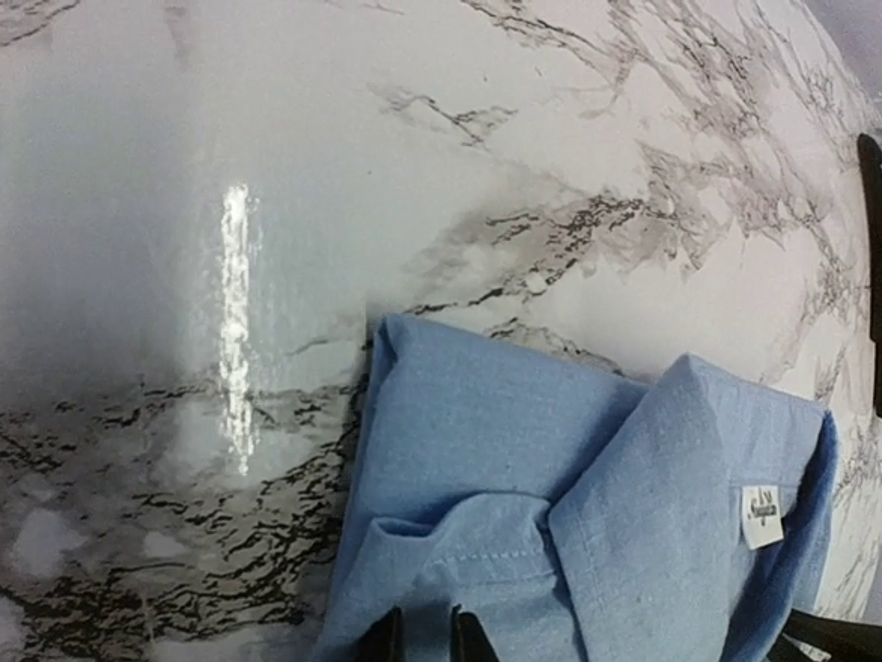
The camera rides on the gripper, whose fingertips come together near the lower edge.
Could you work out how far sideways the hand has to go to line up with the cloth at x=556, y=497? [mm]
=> Right: 29mm.
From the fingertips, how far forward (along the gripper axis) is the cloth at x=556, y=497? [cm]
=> Roughly 2.7cm.
